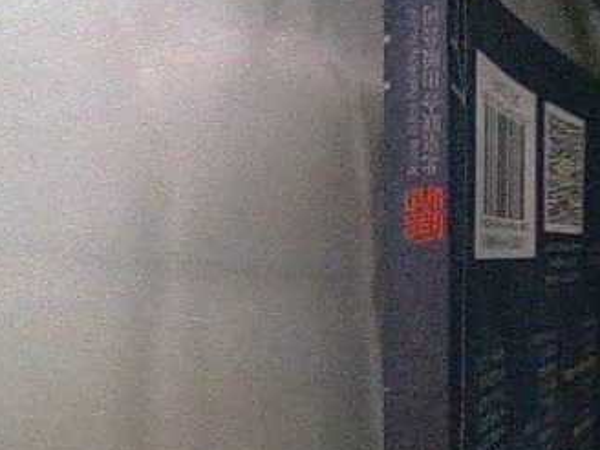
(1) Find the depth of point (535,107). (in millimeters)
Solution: About 114 mm.
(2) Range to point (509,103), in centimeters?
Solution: The camera is 10.6 cm from point (509,103).
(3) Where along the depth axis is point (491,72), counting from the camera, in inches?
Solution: Close to 4.0 in.
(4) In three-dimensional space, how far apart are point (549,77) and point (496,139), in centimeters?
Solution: About 2.7 cm.
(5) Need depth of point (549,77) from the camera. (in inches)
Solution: I'd estimate 4.7 in.
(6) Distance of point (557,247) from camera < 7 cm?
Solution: No
